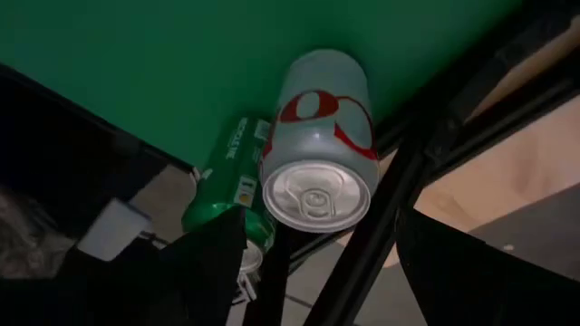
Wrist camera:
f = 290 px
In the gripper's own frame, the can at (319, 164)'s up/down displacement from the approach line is 0.5 centimeters up.
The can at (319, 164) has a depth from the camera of 14.3 centimeters.
